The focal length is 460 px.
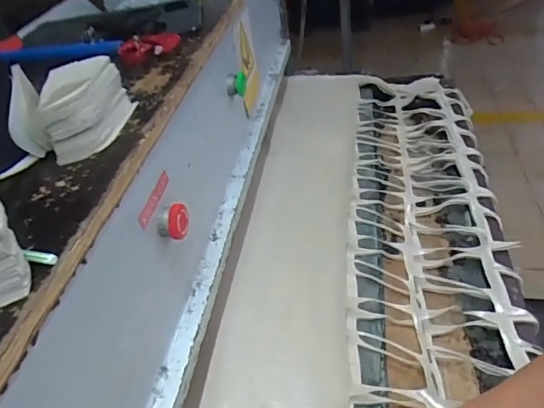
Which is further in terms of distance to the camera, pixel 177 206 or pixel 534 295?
pixel 534 295

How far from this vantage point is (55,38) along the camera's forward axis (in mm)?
848

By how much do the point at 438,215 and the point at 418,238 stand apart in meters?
0.06

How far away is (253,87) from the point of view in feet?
2.94

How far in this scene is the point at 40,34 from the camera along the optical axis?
2.825 ft

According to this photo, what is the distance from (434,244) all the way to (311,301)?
0.723 feet

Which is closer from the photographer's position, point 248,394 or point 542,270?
point 248,394

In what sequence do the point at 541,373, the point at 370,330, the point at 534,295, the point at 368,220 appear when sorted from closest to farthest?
the point at 541,373, the point at 370,330, the point at 368,220, the point at 534,295

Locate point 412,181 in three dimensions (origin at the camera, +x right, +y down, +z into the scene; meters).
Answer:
(0.249, -0.039, 0.817)

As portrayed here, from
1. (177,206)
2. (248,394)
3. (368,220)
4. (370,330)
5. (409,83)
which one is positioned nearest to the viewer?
(177,206)

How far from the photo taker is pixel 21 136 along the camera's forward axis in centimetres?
45.2

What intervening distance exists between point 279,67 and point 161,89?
24.08 inches

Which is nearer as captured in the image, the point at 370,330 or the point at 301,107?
the point at 370,330

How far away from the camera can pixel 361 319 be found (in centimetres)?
62.4

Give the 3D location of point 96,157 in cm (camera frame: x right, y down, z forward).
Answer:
(-17.2, -4.5, 44.5)

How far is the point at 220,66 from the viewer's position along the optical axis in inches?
28.02

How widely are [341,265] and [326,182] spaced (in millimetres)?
182

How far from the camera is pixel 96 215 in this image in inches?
14.83

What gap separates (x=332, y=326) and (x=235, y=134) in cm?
35.4

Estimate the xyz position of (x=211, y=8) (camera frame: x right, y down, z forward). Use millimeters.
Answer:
(-116, -374, 874)

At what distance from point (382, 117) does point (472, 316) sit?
546 mm

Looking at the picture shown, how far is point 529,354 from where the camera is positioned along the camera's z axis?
0.53 m

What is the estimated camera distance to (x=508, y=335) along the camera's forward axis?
544mm
